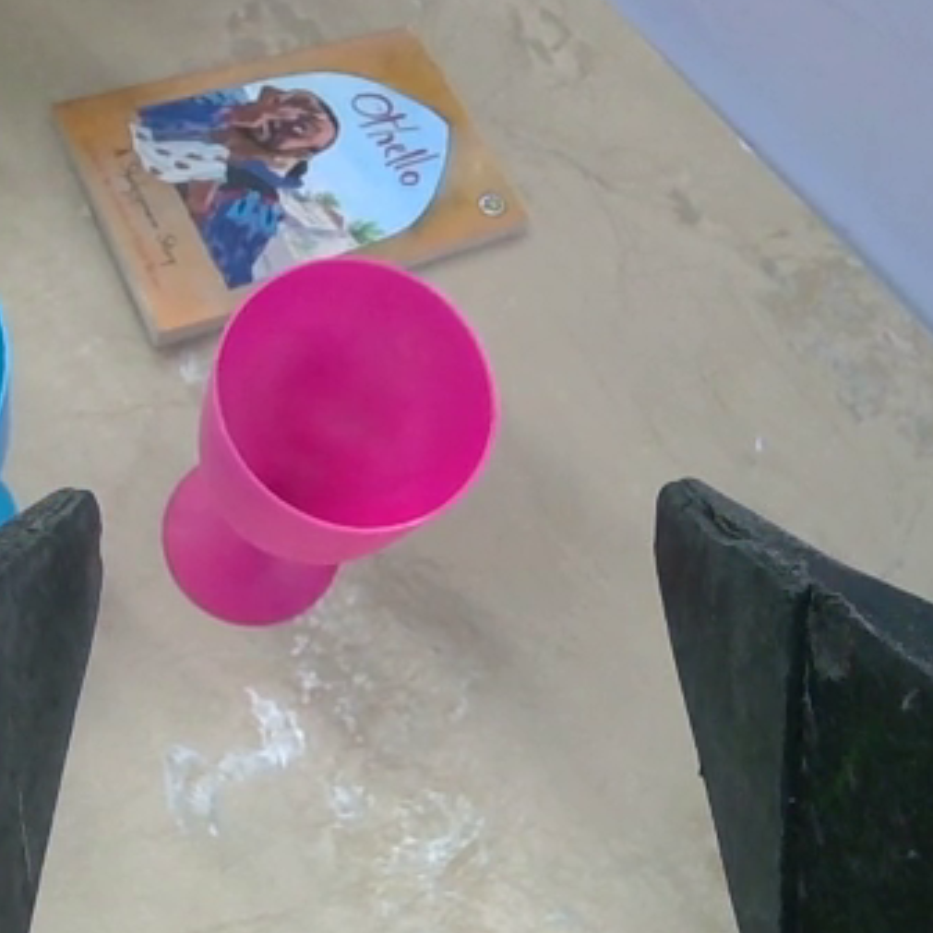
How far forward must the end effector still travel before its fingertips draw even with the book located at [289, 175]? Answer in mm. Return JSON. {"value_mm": 320}
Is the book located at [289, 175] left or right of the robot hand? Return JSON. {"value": "left"}
